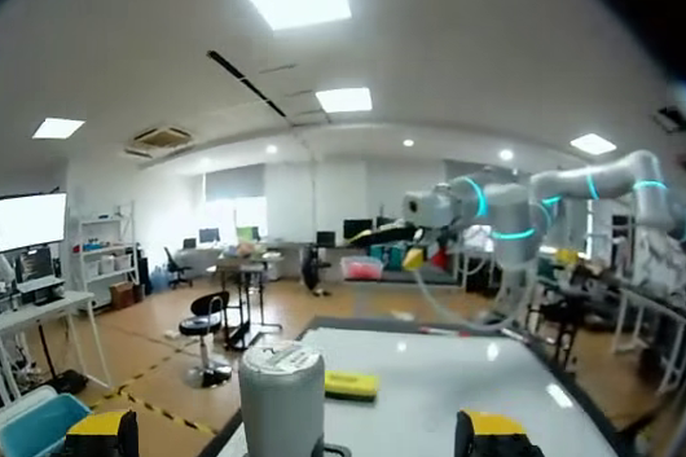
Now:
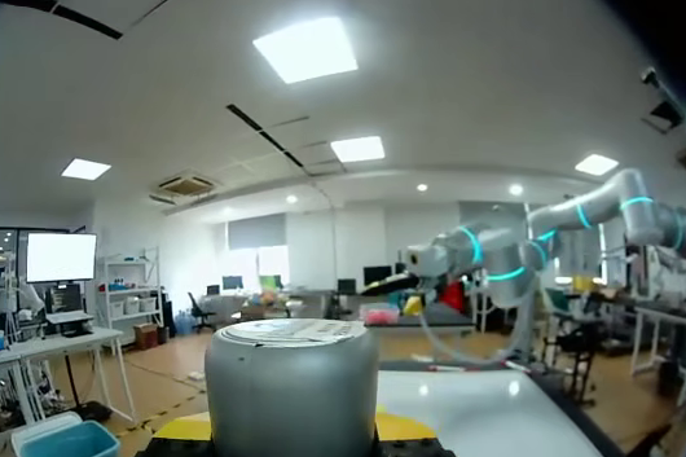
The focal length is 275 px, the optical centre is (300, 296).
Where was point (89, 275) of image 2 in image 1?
[61, 237]
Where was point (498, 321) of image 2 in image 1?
[482, 283]
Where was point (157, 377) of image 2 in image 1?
[133, 338]
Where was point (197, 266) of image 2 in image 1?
[173, 219]
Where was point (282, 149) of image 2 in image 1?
[265, 98]
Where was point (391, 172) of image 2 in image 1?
[377, 125]
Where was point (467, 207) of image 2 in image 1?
[454, 166]
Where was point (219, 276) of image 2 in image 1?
[196, 229]
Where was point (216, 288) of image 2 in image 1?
[193, 241]
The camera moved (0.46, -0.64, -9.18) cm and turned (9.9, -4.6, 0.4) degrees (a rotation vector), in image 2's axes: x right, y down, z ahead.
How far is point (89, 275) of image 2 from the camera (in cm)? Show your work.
Same point in image 1: (61, 237)
Lens distortion: too large to triangulate
Estimated depth ≈ 166.4 cm
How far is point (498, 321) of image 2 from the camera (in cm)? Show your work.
Same point in image 1: (482, 283)
Lens distortion: too large to triangulate
Estimated depth ≈ 384.5 cm
